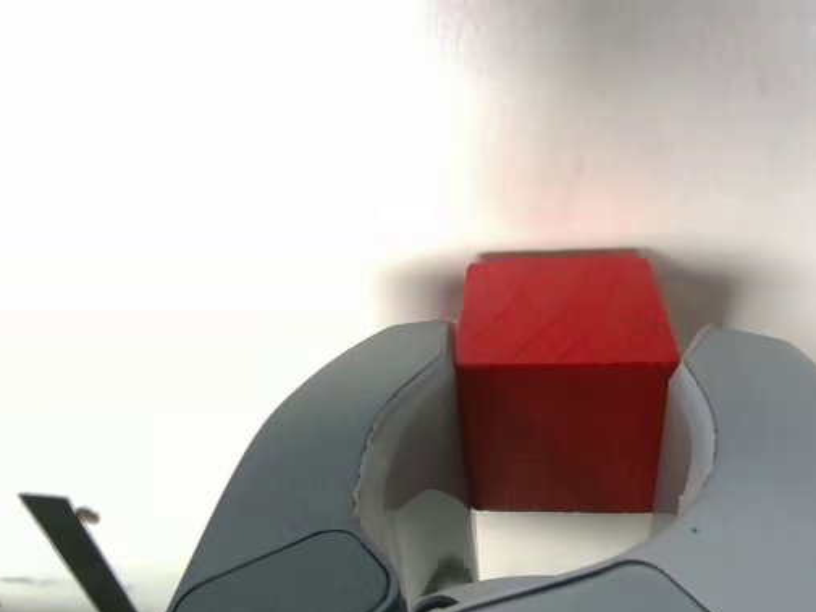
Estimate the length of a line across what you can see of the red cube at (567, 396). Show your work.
Actual span ≈ 5.6 cm
Opposite edges: (567, 254), (567, 511)
Span in pixels = 511 − 254 = 257 px
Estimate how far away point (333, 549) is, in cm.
7.4
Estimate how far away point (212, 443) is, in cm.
20.2
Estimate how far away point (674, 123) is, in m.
0.128
